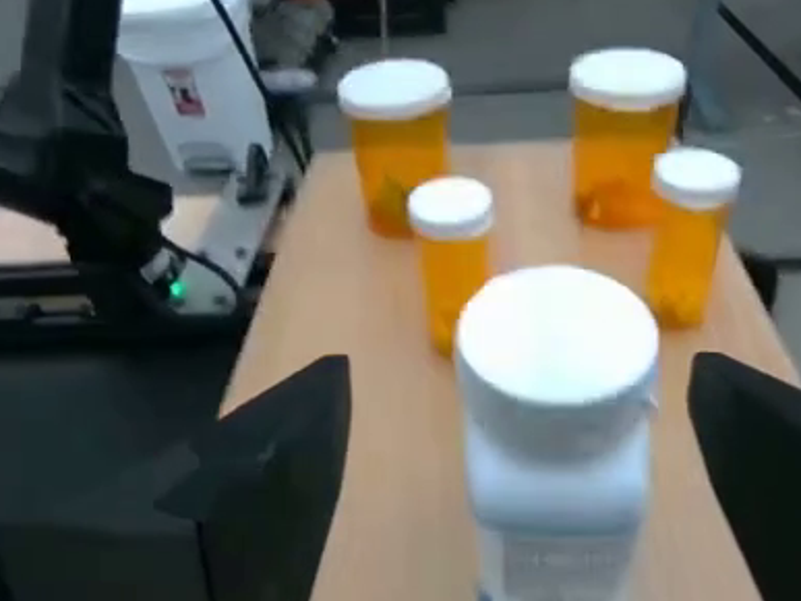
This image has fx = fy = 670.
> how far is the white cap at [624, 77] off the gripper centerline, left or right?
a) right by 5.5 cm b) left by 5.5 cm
a
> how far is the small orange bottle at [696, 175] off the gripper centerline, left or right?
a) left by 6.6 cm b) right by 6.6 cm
b
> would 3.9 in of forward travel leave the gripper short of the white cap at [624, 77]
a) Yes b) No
a
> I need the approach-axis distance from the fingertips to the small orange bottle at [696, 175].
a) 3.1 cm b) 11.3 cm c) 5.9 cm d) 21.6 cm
b
